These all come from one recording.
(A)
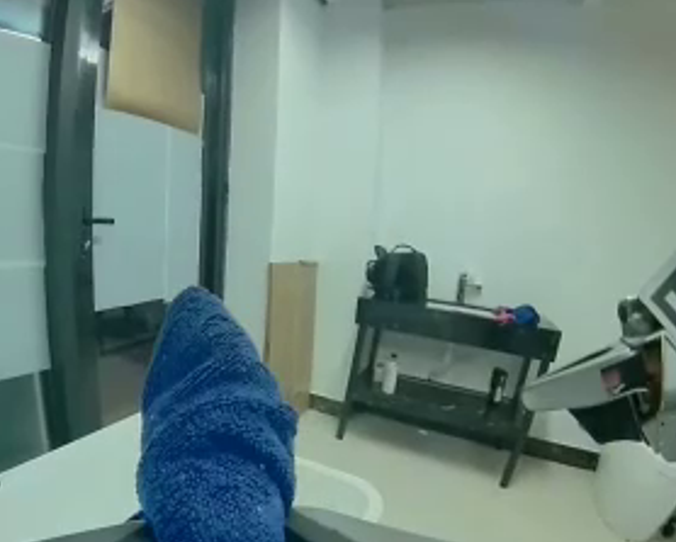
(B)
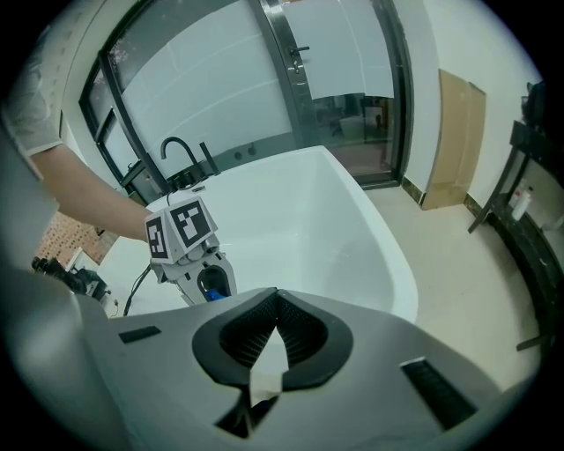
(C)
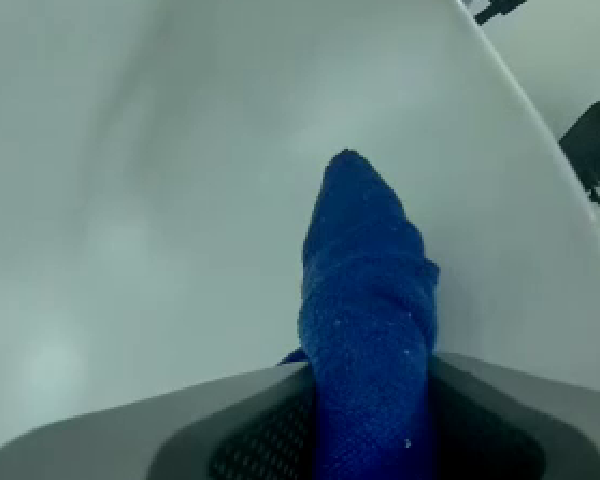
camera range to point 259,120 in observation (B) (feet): 3
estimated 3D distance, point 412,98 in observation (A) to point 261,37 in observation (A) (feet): 3
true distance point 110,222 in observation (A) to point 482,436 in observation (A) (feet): 7
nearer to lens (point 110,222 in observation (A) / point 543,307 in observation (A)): point 110,222 in observation (A)
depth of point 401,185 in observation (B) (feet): 3
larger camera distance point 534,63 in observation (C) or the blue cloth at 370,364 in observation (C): point 534,63 in observation (C)
